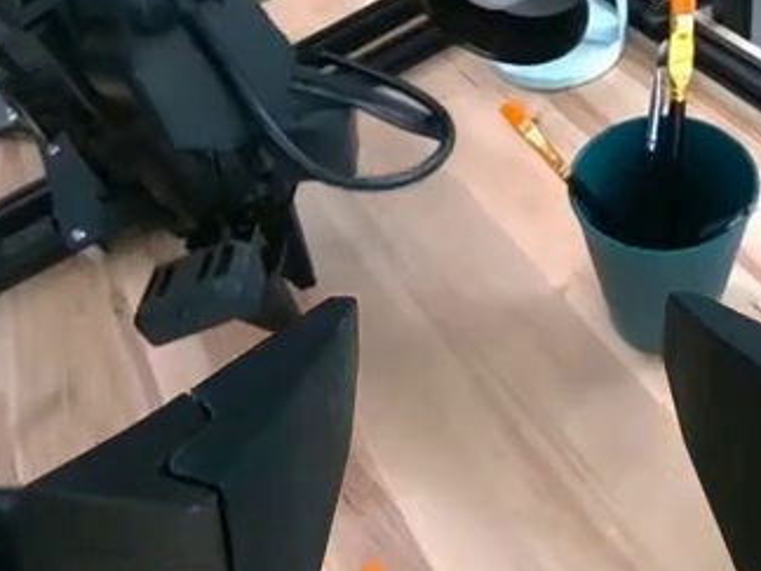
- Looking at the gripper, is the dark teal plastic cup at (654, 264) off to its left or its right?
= right
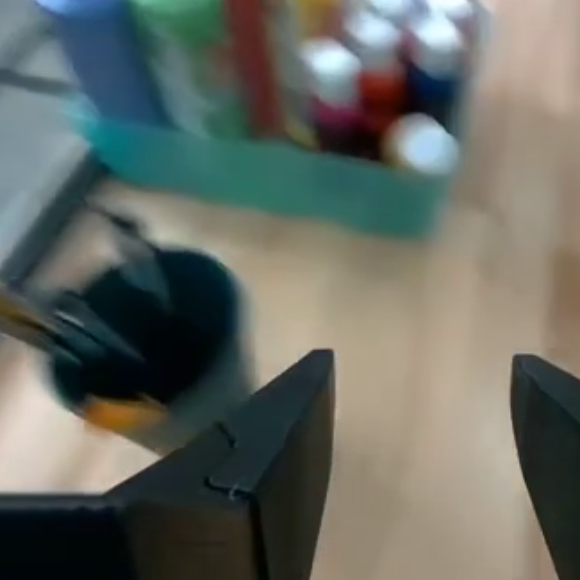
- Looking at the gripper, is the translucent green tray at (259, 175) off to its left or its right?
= left
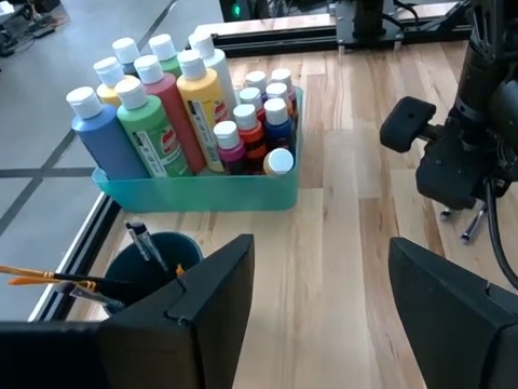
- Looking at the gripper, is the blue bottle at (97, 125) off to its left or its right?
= left
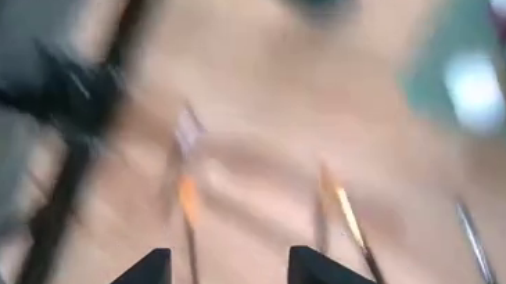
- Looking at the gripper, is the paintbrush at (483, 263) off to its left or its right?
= right
